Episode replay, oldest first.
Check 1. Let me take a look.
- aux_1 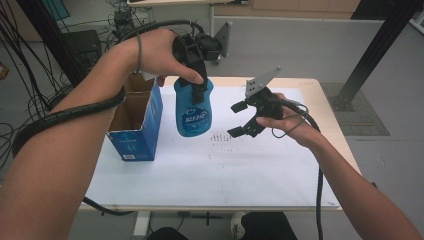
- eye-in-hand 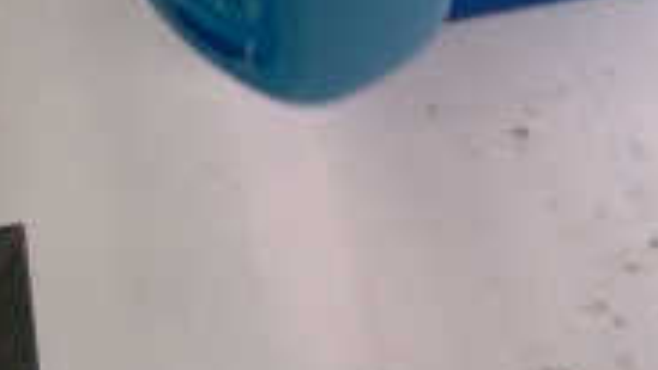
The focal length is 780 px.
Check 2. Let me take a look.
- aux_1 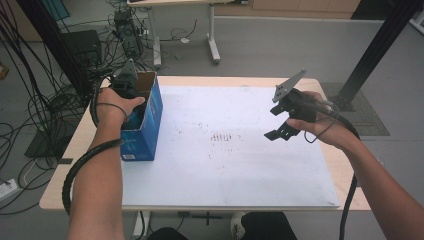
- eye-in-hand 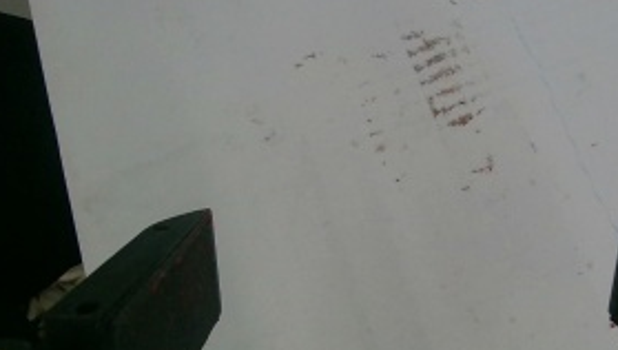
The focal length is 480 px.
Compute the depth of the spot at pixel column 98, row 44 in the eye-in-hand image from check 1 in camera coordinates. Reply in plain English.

406 millimeters.

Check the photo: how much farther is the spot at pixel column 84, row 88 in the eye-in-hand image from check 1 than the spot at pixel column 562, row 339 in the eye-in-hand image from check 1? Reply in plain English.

Roughly 81 millimeters.

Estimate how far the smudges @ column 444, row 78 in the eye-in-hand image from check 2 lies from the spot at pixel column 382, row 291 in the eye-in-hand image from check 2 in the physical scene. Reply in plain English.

It's about 141 millimeters.

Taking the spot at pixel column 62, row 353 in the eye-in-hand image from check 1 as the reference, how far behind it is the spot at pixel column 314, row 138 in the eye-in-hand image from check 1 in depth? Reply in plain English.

That's about 60 millimeters.

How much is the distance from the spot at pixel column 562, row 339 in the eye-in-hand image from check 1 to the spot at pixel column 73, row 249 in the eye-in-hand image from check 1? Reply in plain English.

Just about 207 millimeters.

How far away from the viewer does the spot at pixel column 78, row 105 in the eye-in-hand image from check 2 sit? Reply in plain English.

Around 320 millimeters.

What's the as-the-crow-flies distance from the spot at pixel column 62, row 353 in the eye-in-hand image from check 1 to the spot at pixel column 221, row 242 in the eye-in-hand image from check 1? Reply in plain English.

Around 80 millimeters.

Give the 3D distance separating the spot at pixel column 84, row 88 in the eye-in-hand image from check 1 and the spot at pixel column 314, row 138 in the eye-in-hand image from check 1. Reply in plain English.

Looks like 121 millimeters.

